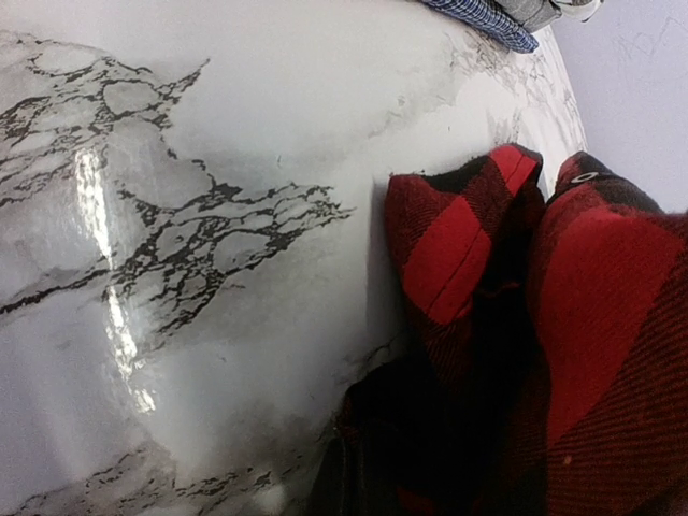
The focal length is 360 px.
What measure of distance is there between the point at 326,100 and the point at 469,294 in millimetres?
71

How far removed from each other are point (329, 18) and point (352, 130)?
0.043m

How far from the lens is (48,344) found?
5.1 centimetres

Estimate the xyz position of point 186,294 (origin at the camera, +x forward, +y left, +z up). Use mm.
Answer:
(72, 35, -6)

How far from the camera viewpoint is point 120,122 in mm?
62

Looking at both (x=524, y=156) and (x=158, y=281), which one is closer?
(x=158, y=281)

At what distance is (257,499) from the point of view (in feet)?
0.253

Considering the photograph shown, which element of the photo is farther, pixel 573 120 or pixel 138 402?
pixel 573 120

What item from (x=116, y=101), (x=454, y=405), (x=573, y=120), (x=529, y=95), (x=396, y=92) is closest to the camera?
(x=116, y=101)

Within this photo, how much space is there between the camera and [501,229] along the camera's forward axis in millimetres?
111

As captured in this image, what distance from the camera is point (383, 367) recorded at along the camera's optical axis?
107 mm

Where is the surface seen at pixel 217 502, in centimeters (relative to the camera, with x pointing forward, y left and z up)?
(7.0, 3.2, -5.7)

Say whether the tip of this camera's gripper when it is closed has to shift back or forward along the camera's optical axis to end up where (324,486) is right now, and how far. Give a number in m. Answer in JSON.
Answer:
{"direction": "back", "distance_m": 0.026}

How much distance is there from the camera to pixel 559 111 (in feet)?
1.118

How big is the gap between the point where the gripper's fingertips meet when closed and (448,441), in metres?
0.028

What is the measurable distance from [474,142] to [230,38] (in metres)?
0.128

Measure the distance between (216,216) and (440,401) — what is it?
0.070 meters

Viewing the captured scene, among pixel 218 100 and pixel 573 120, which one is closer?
pixel 218 100

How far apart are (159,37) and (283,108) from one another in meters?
0.039

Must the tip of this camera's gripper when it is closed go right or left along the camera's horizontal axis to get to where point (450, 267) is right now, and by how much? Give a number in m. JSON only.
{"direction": "right", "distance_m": 0.027}

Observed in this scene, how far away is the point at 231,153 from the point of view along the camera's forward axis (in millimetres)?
81

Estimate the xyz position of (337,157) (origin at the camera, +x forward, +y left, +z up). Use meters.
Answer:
(0.103, 0.004, 0.032)

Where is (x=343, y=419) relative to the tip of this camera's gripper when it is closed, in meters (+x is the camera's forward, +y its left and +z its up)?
(0.003, 0.003, 0.010)

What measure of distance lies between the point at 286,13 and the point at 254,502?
139mm

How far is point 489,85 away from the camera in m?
0.194

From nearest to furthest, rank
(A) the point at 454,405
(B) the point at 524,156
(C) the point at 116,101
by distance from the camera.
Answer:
(C) the point at 116,101 < (A) the point at 454,405 < (B) the point at 524,156

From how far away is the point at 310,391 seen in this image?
9.2cm
